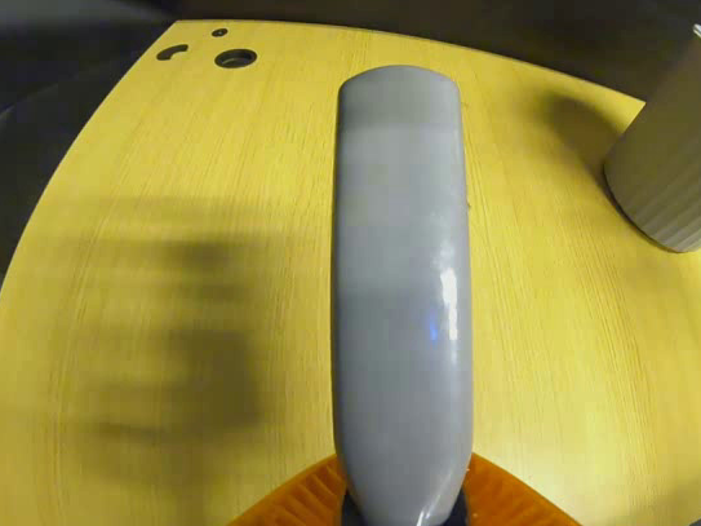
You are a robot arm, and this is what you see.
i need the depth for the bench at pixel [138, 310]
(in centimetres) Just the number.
28.1
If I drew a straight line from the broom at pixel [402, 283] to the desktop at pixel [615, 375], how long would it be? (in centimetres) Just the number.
30.1
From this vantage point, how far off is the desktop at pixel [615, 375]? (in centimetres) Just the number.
29.4
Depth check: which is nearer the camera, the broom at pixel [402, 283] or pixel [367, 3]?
broom at pixel [402, 283]
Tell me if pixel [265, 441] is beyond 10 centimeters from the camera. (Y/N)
Y
